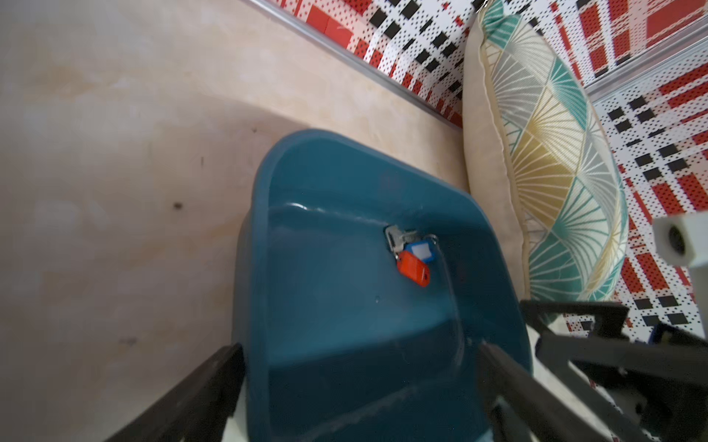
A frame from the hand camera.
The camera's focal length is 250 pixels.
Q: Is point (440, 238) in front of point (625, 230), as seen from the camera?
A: Yep.
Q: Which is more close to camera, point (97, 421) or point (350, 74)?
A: point (97, 421)
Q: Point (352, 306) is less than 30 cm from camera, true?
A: Yep.
